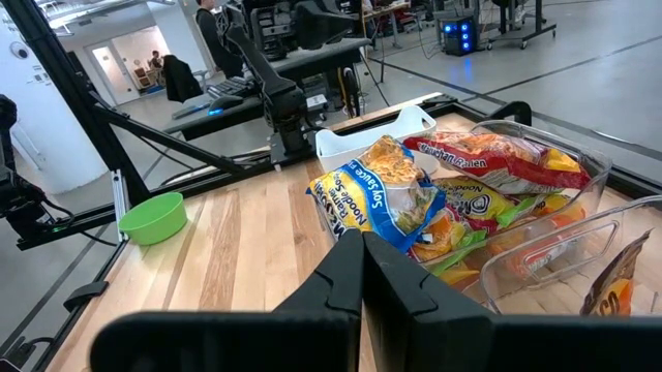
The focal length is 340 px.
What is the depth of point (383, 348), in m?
0.076
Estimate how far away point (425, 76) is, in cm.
426.6
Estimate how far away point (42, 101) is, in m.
3.405
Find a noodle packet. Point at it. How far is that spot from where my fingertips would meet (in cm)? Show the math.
Where the fingertips would meet: at (363, 245), depth ≈ 10.9 cm
Noodle packet: at (520, 166), depth ≈ 27.8 cm
Forward = object depth − fingertip depth = 27.8 − 10.9 = 16.9 cm
Right of the fingertips ≈ 14.7 cm
Down from the fingertips ≈ -3.7 cm
Straight-line distance = √(forward² + right² + down²) = √(16.9² + 14.7² + (-3.7)²) = 22.7 cm
